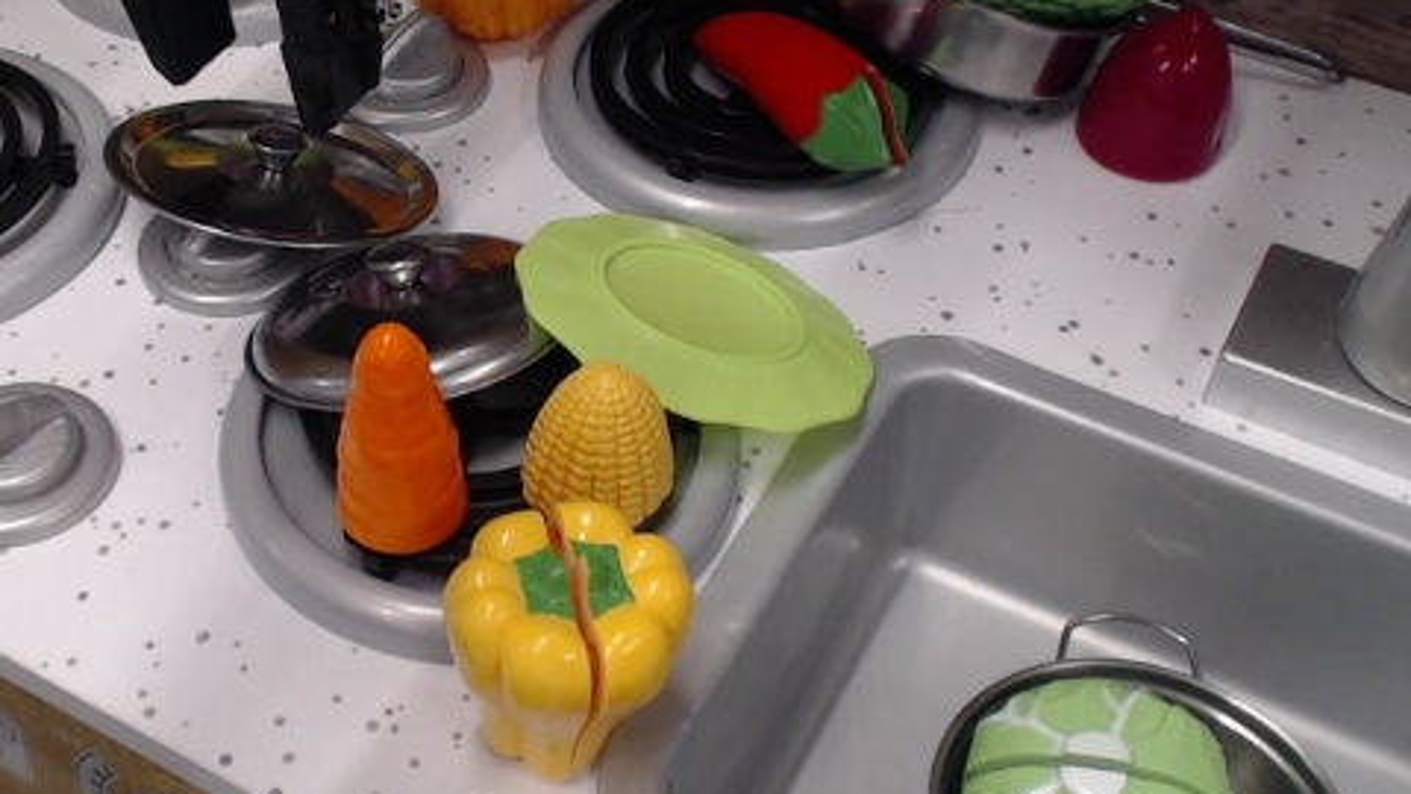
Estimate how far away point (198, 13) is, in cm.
51.7
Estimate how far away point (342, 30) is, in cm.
46.8
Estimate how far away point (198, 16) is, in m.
0.518
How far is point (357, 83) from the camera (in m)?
0.498
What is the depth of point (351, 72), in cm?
49.4
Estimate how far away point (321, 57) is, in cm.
46.8
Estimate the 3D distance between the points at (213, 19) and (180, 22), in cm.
1.4
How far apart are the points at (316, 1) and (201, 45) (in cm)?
7.9
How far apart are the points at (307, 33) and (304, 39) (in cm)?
0.3
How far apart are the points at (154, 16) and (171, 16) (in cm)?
0.7
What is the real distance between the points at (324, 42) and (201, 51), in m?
0.073
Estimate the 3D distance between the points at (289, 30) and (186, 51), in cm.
6.2
